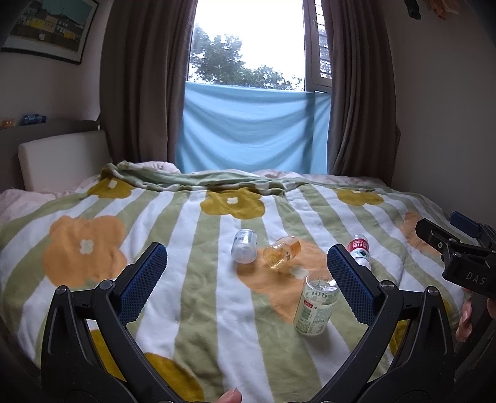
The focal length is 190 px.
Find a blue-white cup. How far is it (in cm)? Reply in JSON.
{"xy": [244, 250], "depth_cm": 42.2}
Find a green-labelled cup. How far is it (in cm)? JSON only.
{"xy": [315, 305], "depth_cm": 22.9}
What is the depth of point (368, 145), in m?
1.180
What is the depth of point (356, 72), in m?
0.962
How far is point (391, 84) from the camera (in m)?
0.976
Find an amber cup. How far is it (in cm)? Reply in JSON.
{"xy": [282, 256], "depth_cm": 40.4}
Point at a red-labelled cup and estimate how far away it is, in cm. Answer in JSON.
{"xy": [360, 250], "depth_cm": 37.5}
